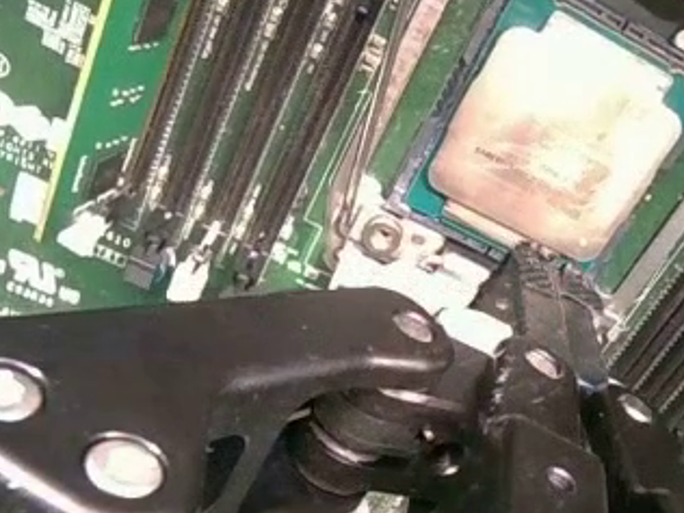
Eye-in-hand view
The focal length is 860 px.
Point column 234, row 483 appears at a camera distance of 10 centimetres.
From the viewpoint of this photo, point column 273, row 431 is 10 centimetres away.
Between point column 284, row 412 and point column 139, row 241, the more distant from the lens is point column 139, row 241.
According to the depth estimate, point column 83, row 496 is 7 centimetres from the camera.
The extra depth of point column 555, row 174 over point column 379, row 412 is 8 centimetres.
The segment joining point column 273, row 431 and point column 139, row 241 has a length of 11 centimetres.
